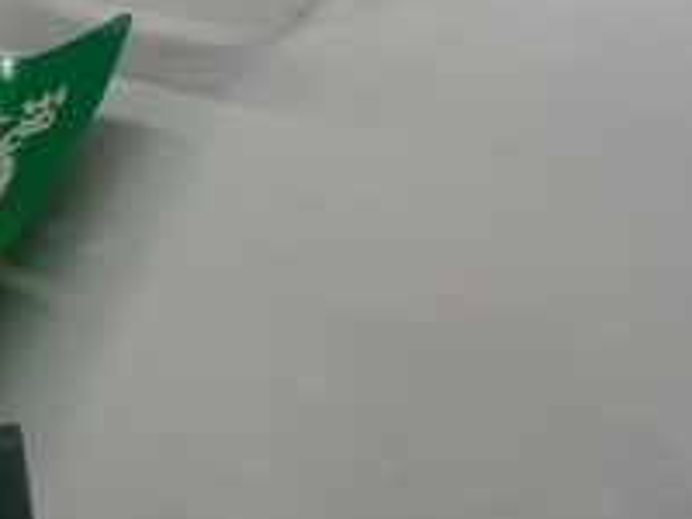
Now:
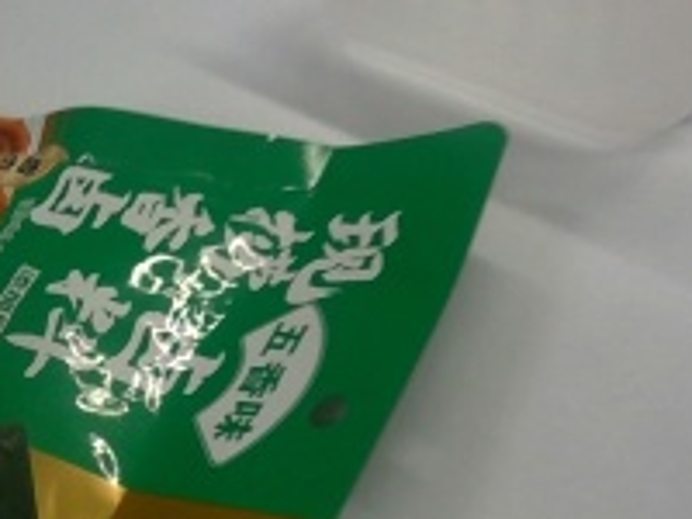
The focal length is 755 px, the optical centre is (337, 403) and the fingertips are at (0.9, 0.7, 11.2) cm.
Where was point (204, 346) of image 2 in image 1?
out of view
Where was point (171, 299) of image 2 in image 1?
out of view
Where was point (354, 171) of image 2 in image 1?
[40, 69]
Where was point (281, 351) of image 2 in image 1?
out of view
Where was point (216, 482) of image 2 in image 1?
out of view
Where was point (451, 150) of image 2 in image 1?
[100, 39]
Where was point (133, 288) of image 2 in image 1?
out of view
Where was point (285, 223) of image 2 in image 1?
out of view
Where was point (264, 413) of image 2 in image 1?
out of view
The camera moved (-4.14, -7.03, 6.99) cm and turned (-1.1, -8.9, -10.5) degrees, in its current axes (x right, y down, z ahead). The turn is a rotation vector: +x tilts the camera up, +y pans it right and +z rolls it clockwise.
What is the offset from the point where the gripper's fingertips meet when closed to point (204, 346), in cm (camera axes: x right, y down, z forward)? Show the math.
In image 1: out of view, so can't triangulate
Depth by eye ≈ 16.8 cm
Right of the camera = (x − centre x) × depth / focal length = (204 − 337) × 16.8 / 755 = -3.0 cm
Down from the camera = (y − centre y) × depth / focal length = (346 − 403) × 16.8 / 755 = -1.3 cm
Offset = (right, down, depth) − fingertips = (-3.0, -1.3, 16.8) − (0.9, 0.7, 11.2) = (-3.9, -2.0, 5.6) cm
Between the fingers? no
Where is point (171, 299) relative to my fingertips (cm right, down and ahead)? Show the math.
In image 1: out of view, so can't triangulate
Depth by eye ≈ 17.5 cm
Right of the camera = (x − centre x) × depth / focal length = (171 − 337) × 17.5 / 755 = -3.8 cm
Down from the camera = (y − centre y) × depth / focal length = (299 − 403) × 17.5 / 755 = -2.4 cm
Offset = (right, down, depth) − fingertips = (-3.8, -2.4, 17.5) − (0.9, 0.7, 11.2) = (-4.7, -3.1, 6.3) cm
Between the fingers? no
